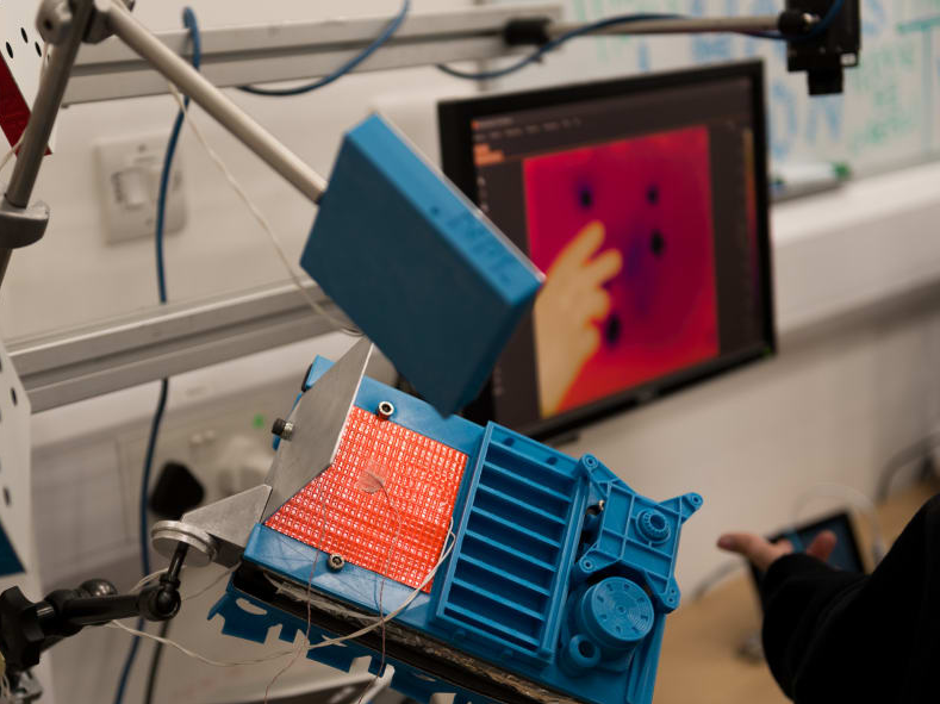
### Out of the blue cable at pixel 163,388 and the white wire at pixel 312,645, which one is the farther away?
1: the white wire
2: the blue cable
2

